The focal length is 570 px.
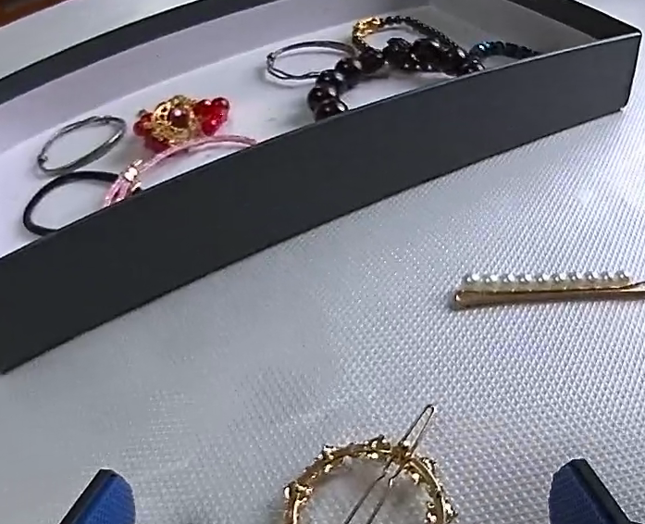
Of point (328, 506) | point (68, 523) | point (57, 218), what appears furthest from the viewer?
point (57, 218)

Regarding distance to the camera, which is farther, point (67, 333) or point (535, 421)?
point (67, 333)

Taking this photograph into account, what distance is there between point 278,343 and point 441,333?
48 mm

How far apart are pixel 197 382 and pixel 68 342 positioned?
53 millimetres

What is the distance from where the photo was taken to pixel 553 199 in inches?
7.83

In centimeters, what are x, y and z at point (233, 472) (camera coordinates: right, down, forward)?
(-2.3, 5.3, 13.6)

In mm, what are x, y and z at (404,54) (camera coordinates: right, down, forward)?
(39, -102, 263)

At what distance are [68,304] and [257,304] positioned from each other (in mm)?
60

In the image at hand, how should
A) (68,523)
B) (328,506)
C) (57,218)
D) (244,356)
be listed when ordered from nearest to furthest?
(68,523)
(328,506)
(244,356)
(57,218)

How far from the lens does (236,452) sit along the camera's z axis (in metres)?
0.141

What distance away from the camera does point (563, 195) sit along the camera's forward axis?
0.200 metres

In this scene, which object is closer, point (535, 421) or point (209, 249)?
point (535, 421)

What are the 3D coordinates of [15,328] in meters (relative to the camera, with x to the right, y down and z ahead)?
(-0.097, 0.019, 0.160)

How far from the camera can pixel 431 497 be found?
0.121 m

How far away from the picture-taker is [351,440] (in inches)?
5.48

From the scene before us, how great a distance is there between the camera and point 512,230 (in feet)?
0.619

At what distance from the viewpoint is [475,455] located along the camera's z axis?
132mm

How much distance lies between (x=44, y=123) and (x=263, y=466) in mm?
237

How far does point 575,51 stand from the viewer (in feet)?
0.664

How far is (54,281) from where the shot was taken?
15.8cm

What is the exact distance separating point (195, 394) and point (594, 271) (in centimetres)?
13.0

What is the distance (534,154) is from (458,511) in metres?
0.153

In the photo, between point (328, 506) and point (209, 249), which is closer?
point (328, 506)
